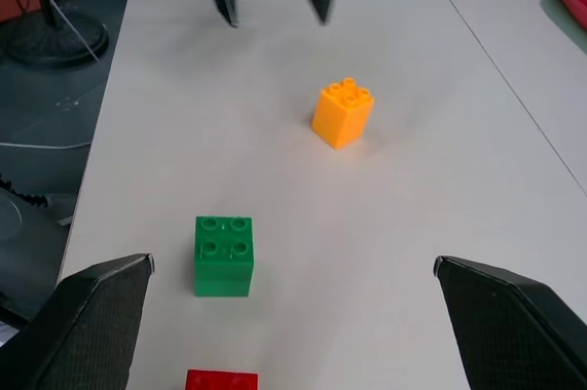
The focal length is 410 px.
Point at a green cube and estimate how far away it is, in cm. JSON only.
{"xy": [224, 263], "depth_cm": 20.5}
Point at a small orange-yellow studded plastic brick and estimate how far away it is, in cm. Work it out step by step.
Location: (344, 106)
Opposite edges: (330, 145), (354, 79)
Apparent size = √((354 − 330)² + (145 − 79)²) = 70 px
Actual size ≈ 5.0 cm
Depth = focal length × actual size / apparent size = 410 × 5.0 / 70 = 29.3 cm
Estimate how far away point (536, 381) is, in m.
0.07
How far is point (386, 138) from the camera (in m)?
0.33
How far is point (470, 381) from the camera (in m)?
0.09
